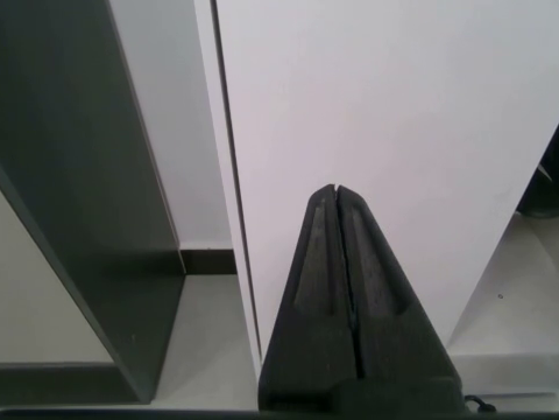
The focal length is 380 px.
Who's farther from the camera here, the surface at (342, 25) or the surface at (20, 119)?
surface at (20, 119)

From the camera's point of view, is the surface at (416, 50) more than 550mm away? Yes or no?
no

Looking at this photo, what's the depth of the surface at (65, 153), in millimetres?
409

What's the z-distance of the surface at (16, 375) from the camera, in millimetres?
548

